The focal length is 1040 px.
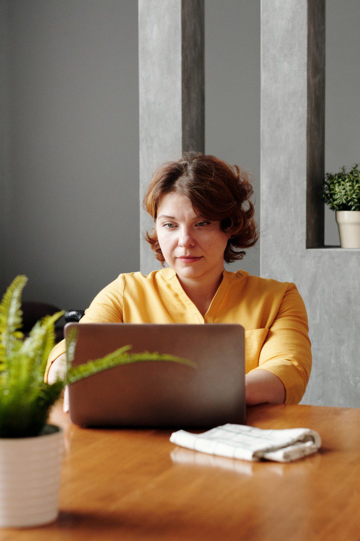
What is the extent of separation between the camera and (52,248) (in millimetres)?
6374

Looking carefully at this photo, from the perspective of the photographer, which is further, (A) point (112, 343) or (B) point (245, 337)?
(B) point (245, 337)

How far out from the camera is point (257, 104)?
5.85 meters

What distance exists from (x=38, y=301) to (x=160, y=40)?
3450 millimetres

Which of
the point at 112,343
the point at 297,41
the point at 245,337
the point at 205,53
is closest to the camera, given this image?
the point at 112,343

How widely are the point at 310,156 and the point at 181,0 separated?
1.90 ft

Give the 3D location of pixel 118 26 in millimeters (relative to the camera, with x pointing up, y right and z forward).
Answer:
(1440, -362, 6105)

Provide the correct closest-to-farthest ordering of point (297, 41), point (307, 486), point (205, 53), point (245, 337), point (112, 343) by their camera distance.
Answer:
point (307, 486) → point (112, 343) → point (245, 337) → point (297, 41) → point (205, 53)

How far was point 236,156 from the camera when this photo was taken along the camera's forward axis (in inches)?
233

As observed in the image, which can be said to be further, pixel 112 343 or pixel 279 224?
pixel 279 224

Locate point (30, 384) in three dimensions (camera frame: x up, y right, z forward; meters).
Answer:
(-0.14, -0.19, 1.31)

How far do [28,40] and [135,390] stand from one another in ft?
15.9

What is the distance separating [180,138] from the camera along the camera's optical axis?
9.79 ft

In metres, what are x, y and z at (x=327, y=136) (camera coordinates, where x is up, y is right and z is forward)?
(0.73, 0.80, 5.64)

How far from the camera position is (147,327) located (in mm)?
1760

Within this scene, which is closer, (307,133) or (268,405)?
(268,405)

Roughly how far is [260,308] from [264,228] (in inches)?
27.3

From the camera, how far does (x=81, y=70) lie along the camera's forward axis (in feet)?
20.4

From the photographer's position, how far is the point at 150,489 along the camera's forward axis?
1.48 metres

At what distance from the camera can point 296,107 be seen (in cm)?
289

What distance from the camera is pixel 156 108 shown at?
119 inches

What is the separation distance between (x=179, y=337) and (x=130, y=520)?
47 centimetres

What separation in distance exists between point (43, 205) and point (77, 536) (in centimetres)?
519
